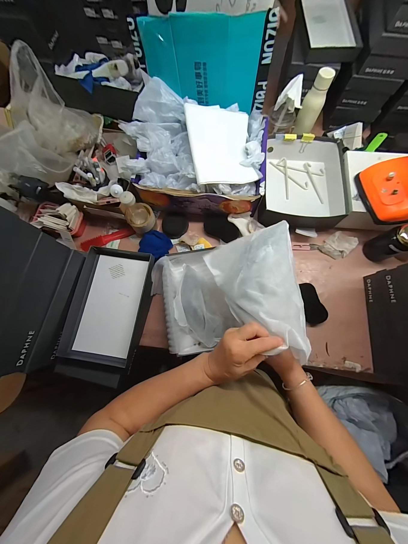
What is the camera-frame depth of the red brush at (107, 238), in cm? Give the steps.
Edge pixels: (80, 247), (133, 231)
True span across the line of sight ~ 20.7 cm
Span in the image = sqrt((133 - 80)**2 + (247 - 231)**2) = 55 px
Focal length ~ 200 px
Distance = focal length * true span / span in the image = 200 * 20.7 / 55 = 75.3 cm
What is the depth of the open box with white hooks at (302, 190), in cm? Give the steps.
Edge pixels: (300, 139), (300, 228)
True span across the line of sight ~ 31.5 cm
Span in the image = 228 - 139 = 89 px
Distance = focal length * true span / span in the image = 200 * 31.5 / 89 = 70.8 cm
